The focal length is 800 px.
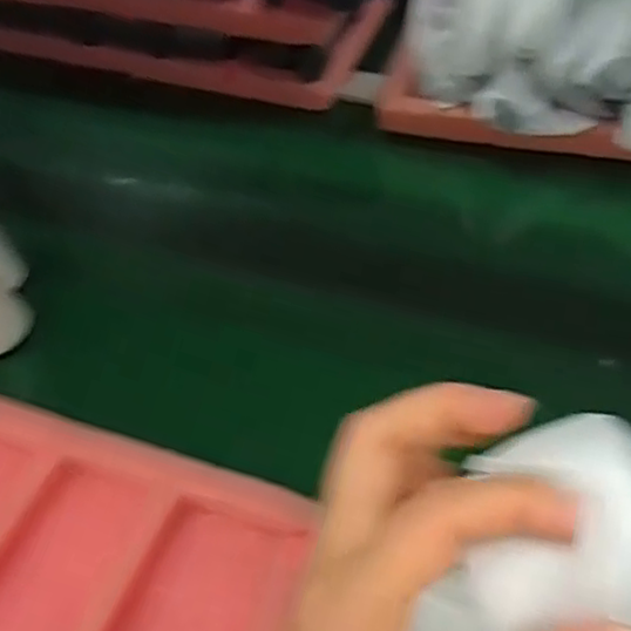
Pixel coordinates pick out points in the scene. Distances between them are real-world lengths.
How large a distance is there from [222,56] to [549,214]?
35.9 cm

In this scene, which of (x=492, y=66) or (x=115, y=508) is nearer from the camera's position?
(x=115, y=508)

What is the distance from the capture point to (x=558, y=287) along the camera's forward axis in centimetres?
83.5

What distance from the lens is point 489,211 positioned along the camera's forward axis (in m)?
0.807

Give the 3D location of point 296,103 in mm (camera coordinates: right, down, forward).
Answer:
(-18, -198, 734)

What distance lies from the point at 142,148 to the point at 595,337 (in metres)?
0.559

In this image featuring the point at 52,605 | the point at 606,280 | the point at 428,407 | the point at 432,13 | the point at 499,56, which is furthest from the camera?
the point at 606,280

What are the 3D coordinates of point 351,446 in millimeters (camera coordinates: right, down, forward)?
(11, 39, 244)

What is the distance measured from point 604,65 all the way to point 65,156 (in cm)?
59.2

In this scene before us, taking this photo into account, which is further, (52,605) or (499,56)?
(499,56)

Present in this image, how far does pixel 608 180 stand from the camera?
0.732 metres

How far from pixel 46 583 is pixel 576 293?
59.2 centimetres

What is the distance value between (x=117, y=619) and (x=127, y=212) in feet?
2.032

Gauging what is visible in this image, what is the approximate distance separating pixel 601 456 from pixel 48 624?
0.335 m

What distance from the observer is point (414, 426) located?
0.245 meters

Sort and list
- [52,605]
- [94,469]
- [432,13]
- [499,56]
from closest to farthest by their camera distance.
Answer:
[52,605] < [94,469] < [499,56] < [432,13]

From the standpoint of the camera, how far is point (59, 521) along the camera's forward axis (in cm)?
46.7

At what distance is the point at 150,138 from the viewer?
94.9 cm

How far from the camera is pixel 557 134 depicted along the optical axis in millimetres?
644

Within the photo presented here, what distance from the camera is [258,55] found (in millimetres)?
763

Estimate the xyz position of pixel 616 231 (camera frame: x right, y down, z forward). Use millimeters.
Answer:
(296, -83, 772)

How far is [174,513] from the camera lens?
1.501 ft

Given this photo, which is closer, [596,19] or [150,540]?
[150,540]
